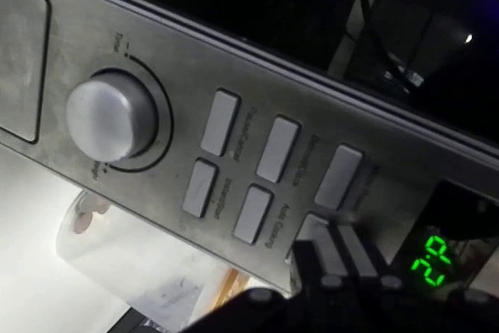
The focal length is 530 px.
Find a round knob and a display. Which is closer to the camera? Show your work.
Round knob: at (106, 119), depth ≈ 19.1 cm
Display: at (456, 232), depth ≈ 16.8 cm
Depths: 16.8 < 19.1
Answer: display
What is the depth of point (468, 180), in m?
0.159
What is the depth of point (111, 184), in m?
0.220
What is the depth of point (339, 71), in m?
0.165
